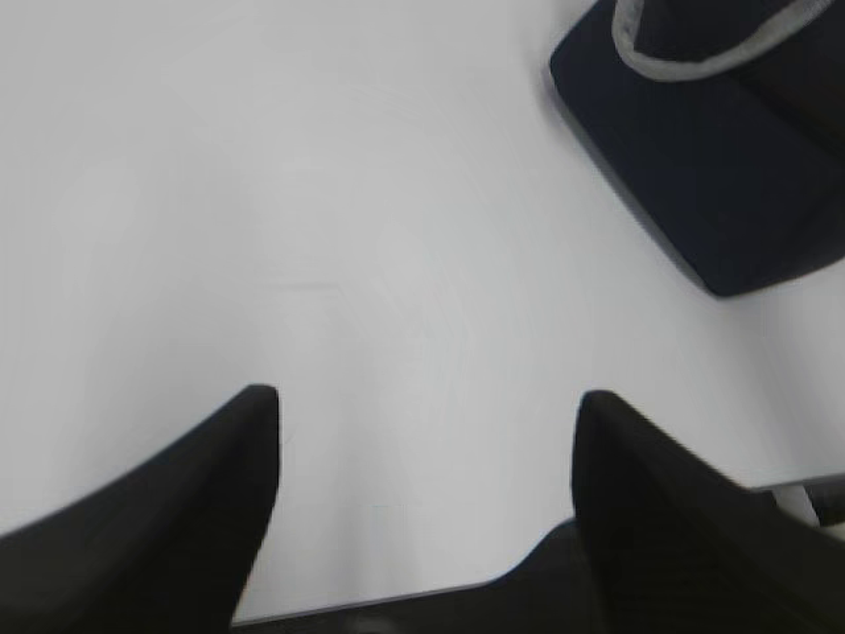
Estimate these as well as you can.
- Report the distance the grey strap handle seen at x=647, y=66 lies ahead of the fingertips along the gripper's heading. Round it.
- Approx. 34 centimetres
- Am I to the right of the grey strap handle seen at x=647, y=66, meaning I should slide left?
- No
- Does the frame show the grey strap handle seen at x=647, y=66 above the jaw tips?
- Yes
